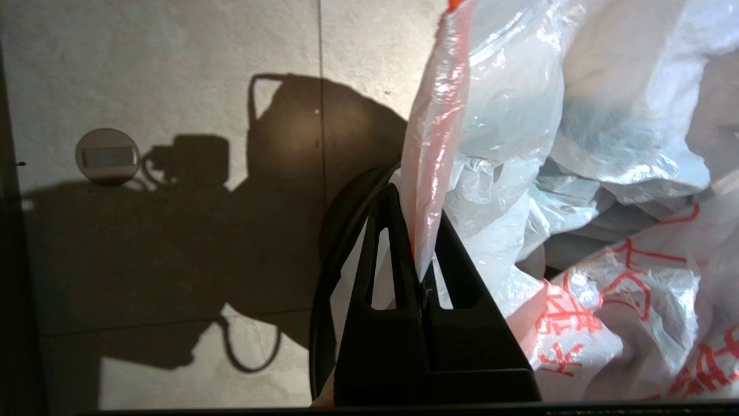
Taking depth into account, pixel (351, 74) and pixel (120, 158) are 26.4 cm apart.
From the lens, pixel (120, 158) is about 39.0 cm away.
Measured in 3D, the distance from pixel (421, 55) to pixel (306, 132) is 16.5 cm.
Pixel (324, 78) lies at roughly 42.5 cm from the camera.
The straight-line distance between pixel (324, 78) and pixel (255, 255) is 21.7 cm.
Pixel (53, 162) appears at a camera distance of 37.8 cm.
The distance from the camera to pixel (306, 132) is 42.8 cm.
